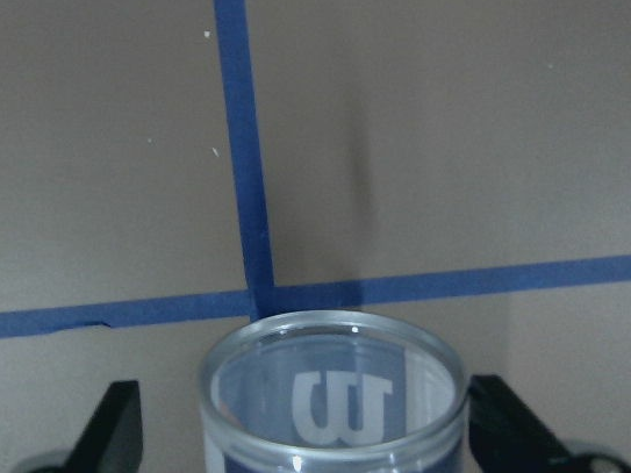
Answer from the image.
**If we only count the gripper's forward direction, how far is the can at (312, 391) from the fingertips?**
3.2 centimetres

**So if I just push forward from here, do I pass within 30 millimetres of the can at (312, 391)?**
yep

